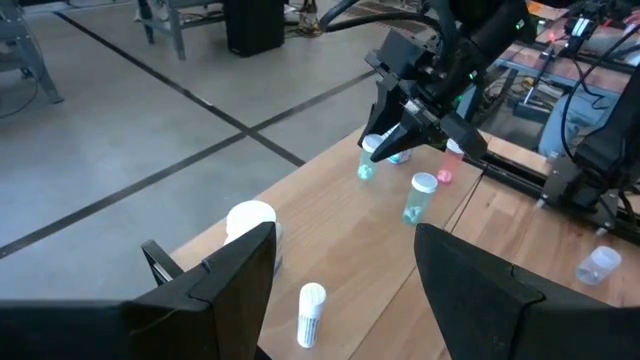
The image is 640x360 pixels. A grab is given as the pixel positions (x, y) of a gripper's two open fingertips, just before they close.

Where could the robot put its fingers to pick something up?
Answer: [[577, 257], [617, 274]]

